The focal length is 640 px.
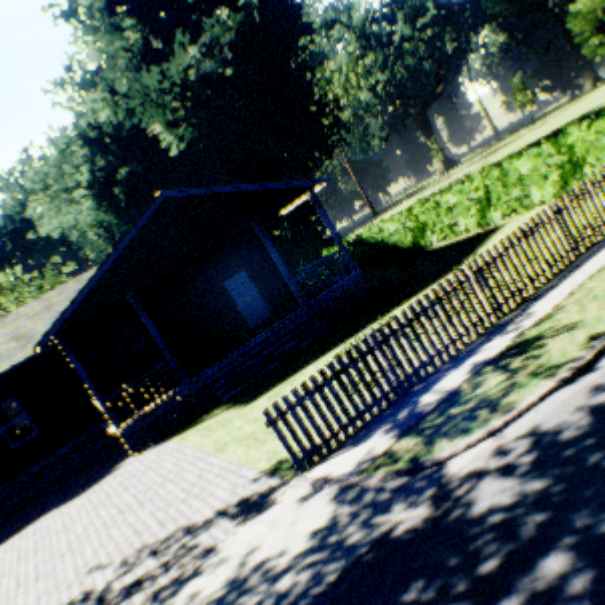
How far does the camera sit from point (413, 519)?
7019 mm

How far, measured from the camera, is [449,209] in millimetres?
25174

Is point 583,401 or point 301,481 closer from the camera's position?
point 583,401

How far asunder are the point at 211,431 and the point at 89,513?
12.0 ft

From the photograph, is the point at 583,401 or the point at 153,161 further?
the point at 153,161

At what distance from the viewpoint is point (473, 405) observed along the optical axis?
29.0 feet

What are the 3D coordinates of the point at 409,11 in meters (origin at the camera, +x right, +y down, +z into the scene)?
(13.13, -34.98, 78.68)

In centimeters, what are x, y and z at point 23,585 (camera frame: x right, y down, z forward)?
(-588, 603, 1361)

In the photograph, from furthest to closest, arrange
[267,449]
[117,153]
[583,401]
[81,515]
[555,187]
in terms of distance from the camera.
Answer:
[117,153]
[555,187]
[81,515]
[267,449]
[583,401]

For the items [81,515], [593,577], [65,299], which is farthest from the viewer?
[65,299]

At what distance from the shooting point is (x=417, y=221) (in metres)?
27.3

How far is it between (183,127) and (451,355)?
2817 cm

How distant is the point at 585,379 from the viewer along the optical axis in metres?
7.91

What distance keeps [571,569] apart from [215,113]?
32.2 metres

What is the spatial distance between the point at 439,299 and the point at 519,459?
5.08m

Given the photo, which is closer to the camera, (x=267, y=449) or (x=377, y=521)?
(x=377, y=521)

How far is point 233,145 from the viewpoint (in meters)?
39.7

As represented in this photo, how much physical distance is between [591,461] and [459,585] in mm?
1853

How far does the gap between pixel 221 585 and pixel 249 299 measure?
19.7 metres

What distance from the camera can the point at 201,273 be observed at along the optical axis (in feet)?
87.8

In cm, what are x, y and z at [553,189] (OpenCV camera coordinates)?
(819, -362, 2060)

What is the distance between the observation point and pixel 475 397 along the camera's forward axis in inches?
357

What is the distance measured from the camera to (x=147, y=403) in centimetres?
2263
